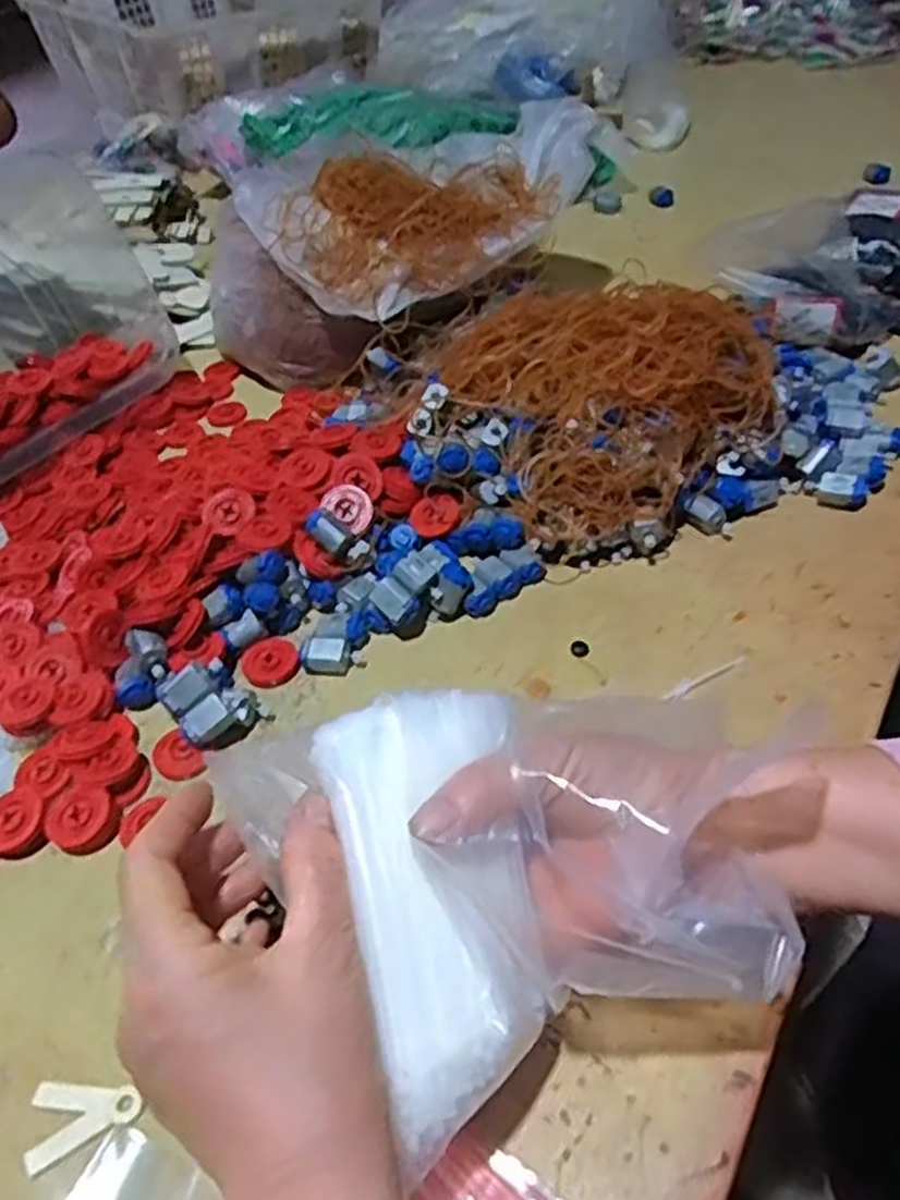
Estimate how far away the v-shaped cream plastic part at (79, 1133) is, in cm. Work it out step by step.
Edges: (23, 1164), (141, 1098)
Real size ≈ 5.3 cm
Apparent size = √((141 − 23)² + (1164 − 1098)²) = 135 px
Focal length ≈ 880 px
Depth = focal length × real size / apparent size = 880 × 5.3 / 135 = 34.5 cm
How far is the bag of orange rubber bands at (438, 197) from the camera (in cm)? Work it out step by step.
Edges: (272, 260), (599, 118)
Real size ≈ 28.1 cm
Apparent size = √((599 − 272)² + (260 − 118)²) = 357 px
Depth = focal length × real size / apparent size = 880 × 28.1 / 357 = 69.3 cm
